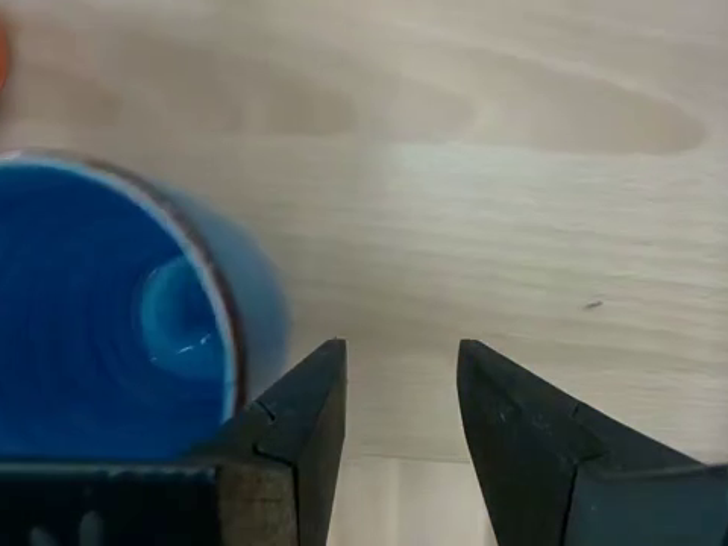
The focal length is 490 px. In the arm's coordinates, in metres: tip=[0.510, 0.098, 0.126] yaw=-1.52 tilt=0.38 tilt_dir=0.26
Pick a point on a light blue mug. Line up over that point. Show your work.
Light blue mug: at (82, 308)
Spot straight below the gripper: (409, 331)
Gap right in the image ≈ -0.116 m
Gap up in the image ≈ 0.010 m
Image right, in the arm's axes = (cos(yaw), sin(yaw)) = (cos(-1.52), sin(-1.52)) = (0.051, -0.999)
Image up, in the arm's axes = (-sin(yaw), cos(yaw)) = (0.999, 0.051)
Move = gap right × image right + gap up × image up = -0.116 × (0.051, -0.999) + 0.010 × (0.999, 0.051) = (0.004, 0.116) m
Goal = tip + move = (0.510, 0.098) + (0.004, 0.116) = (0.514, 0.214) m
Distance to move = √(0.004² + 0.116²) = 0.116 m
Lined up before the move (within 0.02 m)? 0.116 ≥ 0.02, so no
